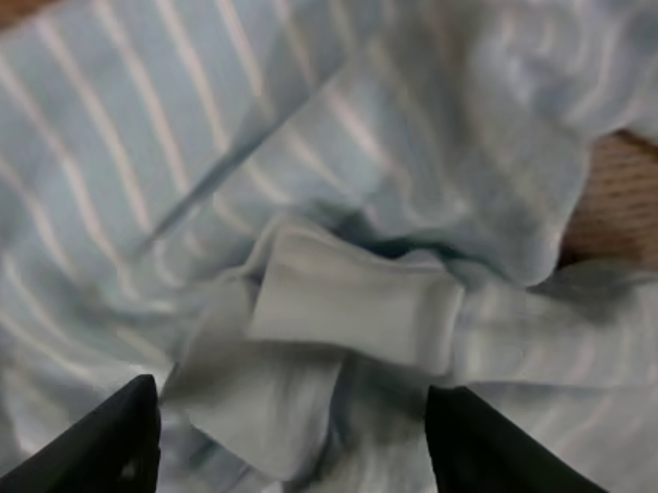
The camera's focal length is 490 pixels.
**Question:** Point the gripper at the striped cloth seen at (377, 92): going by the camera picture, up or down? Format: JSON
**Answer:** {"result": "up"}

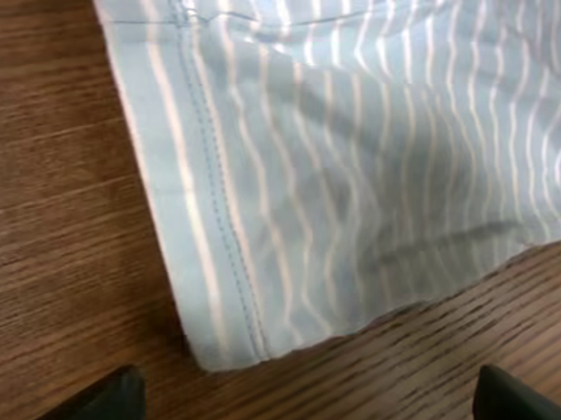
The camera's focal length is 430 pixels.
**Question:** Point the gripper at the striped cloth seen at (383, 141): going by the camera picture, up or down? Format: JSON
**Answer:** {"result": "up"}

